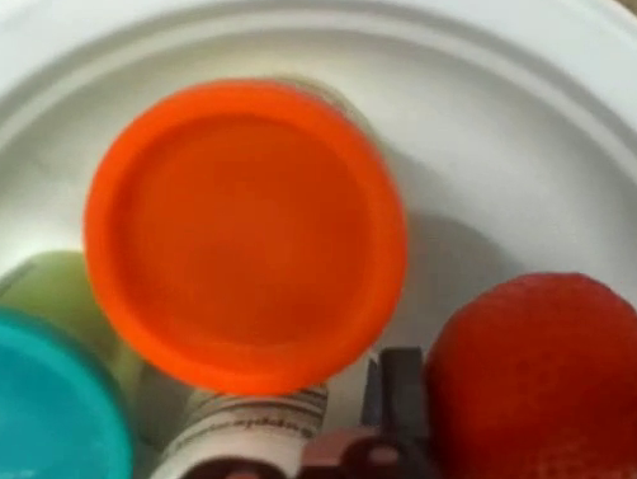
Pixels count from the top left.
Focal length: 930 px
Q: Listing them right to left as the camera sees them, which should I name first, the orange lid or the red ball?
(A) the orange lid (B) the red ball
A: (B)
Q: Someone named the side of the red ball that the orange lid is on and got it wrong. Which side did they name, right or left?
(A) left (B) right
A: (B)
